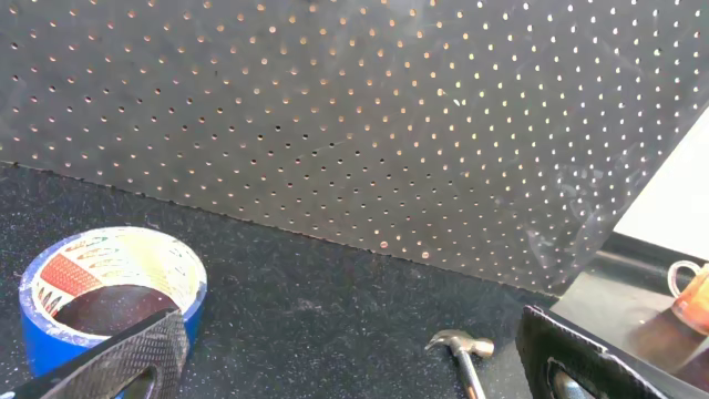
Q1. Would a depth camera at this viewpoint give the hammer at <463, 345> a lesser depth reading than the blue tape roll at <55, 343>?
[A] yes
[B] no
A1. [B] no

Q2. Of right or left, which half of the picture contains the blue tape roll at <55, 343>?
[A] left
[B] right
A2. [A] left

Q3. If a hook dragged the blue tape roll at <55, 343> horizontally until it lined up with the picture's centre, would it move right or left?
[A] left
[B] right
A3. [B] right

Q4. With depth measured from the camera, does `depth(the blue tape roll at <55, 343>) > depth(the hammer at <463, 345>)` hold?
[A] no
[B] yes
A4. [A] no

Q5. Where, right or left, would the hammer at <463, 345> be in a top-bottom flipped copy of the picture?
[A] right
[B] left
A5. [A] right

